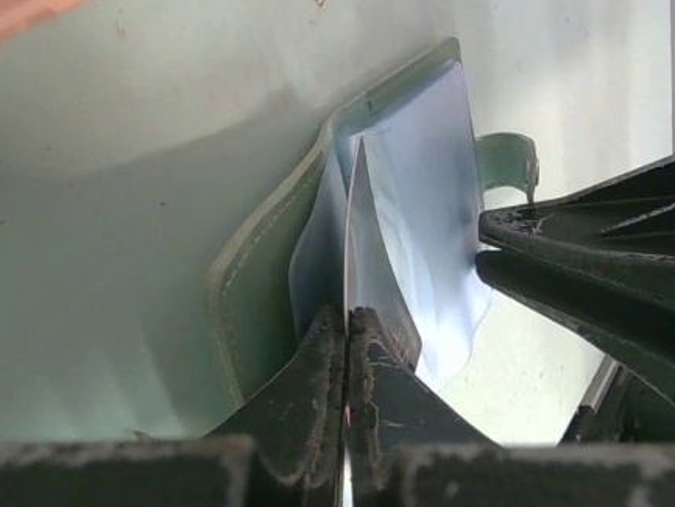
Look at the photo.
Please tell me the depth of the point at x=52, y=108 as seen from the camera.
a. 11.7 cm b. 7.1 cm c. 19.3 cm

a. 11.7 cm

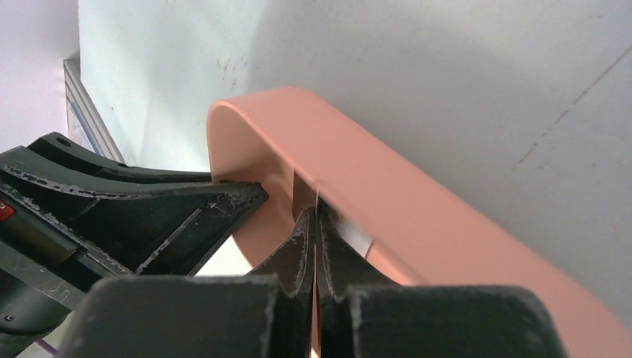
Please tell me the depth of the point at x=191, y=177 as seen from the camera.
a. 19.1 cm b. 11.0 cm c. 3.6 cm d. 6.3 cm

a. 19.1 cm

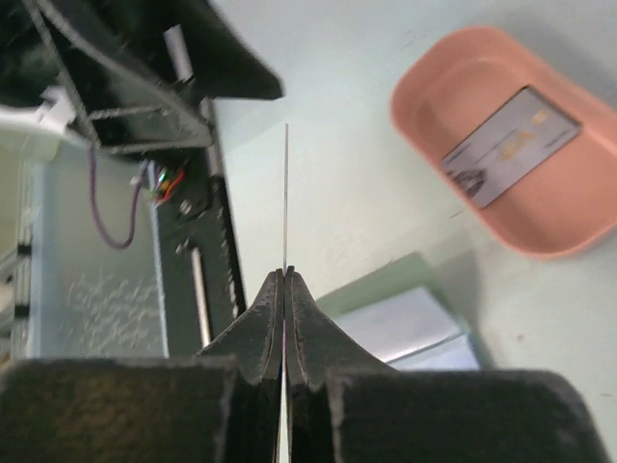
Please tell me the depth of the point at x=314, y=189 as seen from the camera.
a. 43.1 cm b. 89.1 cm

a. 43.1 cm

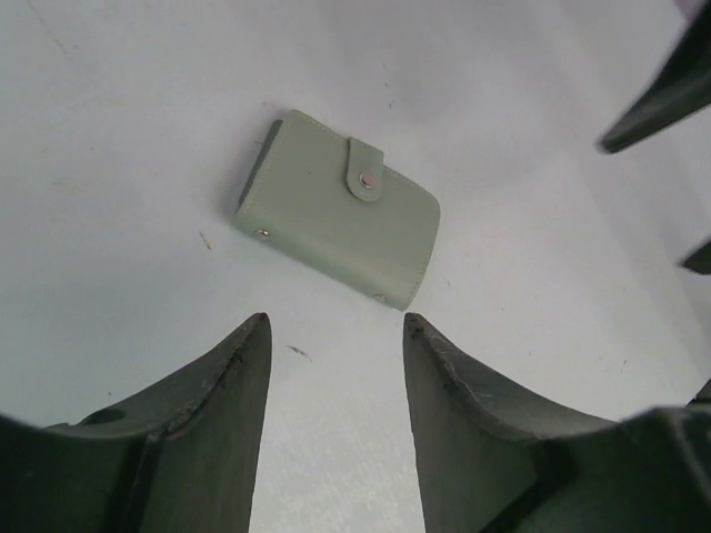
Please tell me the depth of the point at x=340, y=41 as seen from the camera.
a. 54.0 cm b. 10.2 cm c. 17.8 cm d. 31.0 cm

d. 31.0 cm

